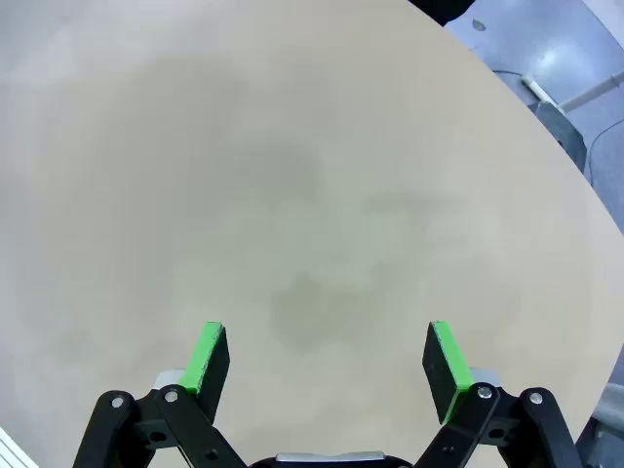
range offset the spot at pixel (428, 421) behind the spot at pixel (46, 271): 3.9 centimetres.
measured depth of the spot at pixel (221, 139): 26.4 centimetres.
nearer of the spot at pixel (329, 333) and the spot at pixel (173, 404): The spot at pixel (173, 404).
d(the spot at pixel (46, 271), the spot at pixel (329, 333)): 23.5 centimetres.
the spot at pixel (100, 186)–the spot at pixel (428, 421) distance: 33.3 centimetres.
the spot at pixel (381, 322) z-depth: 26.9 centimetres.
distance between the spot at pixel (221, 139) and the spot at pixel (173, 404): 21.7 centimetres.
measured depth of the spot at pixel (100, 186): 24.3 centimetres.
